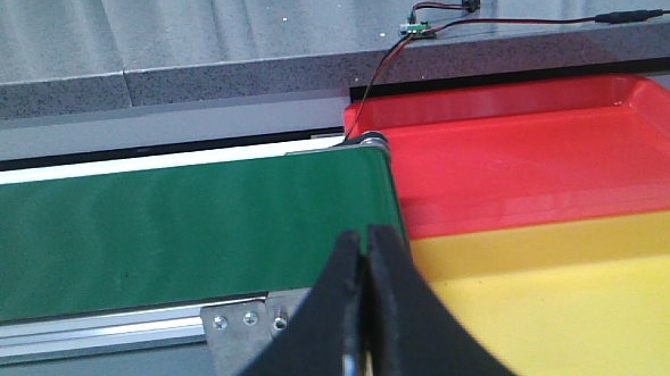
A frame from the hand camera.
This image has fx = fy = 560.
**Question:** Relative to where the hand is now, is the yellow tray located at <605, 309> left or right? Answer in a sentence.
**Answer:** The lateral correction needed for the yellow tray located at <605, 309> is to the right.

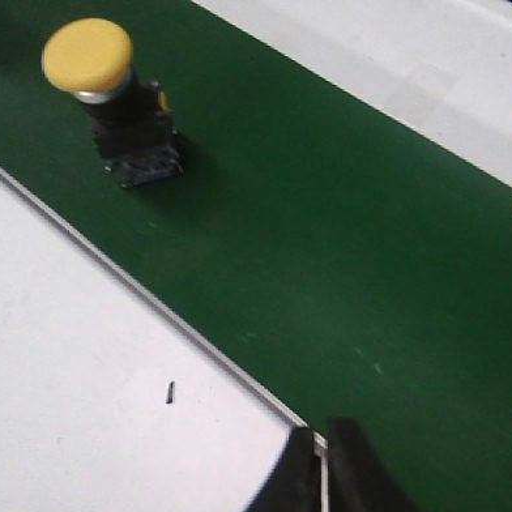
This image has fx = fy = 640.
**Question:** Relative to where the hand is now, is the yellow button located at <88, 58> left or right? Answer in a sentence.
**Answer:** The lateral correction needed for the yellow button located at <88, 58> is to the left.

